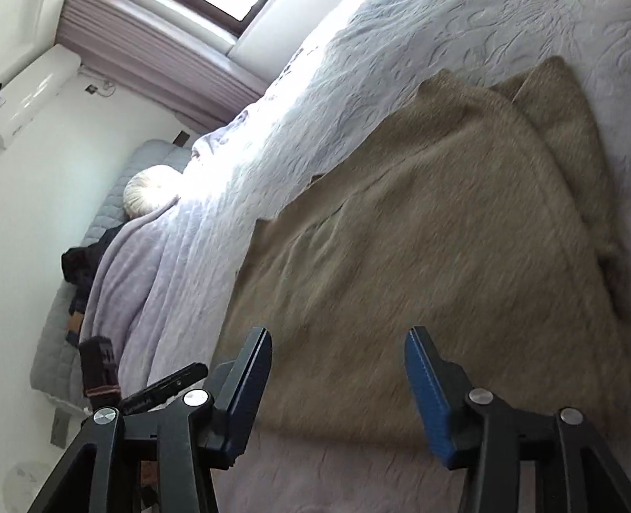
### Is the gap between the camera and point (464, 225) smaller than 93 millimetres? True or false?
false

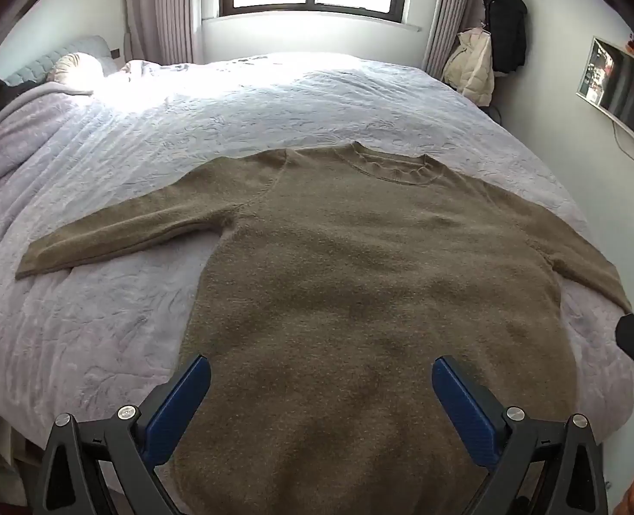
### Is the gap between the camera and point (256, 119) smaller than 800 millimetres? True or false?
true

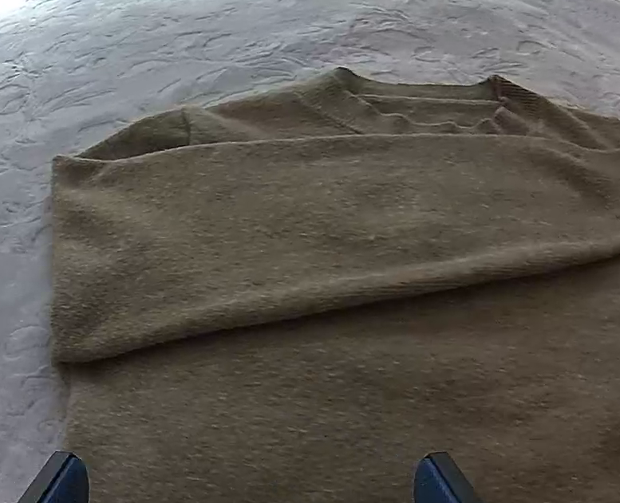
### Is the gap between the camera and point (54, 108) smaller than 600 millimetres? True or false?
true

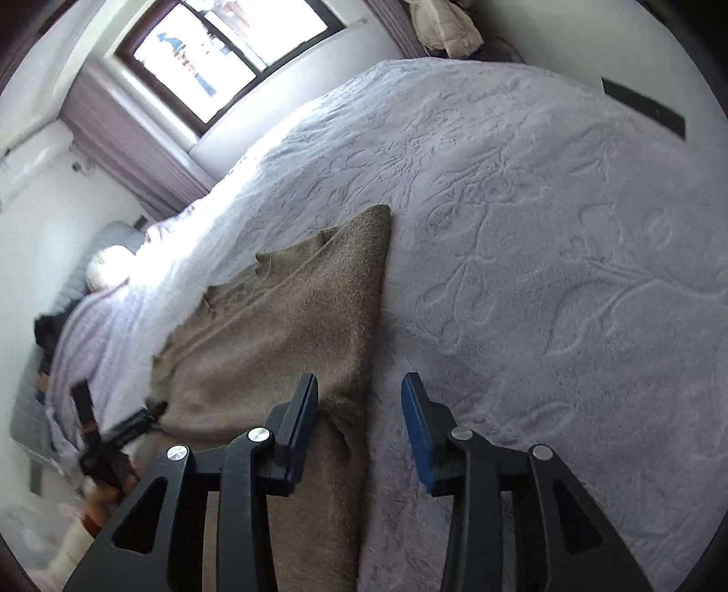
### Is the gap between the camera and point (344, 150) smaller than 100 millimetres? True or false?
false

